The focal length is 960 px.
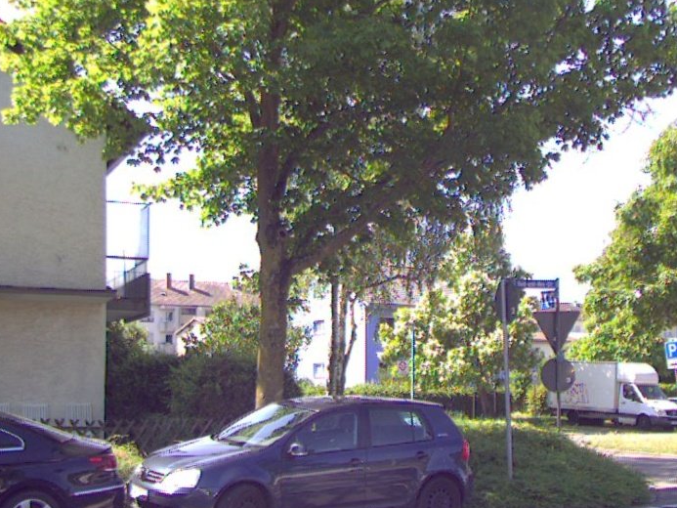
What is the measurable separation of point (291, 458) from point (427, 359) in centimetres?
3558

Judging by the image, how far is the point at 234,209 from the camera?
17.5 metres

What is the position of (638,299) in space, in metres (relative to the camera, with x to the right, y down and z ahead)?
(9.87, 1.50, 32.22)

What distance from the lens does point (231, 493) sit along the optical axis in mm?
9839

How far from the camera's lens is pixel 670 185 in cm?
3053

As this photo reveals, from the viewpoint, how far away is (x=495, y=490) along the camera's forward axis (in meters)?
12.5

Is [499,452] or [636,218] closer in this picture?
[499,452]

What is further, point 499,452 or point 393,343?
point 393,343

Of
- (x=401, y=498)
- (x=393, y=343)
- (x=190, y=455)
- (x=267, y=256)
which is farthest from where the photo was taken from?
(x=393, y=343)

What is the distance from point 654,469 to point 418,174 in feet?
28.3

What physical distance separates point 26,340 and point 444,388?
120 feet

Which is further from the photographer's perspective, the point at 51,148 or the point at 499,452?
the point at 51,148

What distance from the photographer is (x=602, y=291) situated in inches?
1118

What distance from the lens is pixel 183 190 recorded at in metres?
16.6

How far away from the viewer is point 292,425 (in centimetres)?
1041

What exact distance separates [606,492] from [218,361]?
23.6 feet

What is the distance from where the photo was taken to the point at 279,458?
1022cm

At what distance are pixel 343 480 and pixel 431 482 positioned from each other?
121cm

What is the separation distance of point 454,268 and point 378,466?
39134 mm

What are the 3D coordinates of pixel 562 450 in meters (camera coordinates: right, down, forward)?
(3.43, 2.91, 14.67)

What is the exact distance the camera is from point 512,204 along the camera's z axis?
23.9 meters

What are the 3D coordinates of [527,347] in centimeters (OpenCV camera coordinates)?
(884, 426, 4548)

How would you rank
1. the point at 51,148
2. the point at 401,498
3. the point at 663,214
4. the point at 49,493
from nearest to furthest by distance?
the point at 49,493
the point at 401,498
the point at 51,148
the point at 663,214
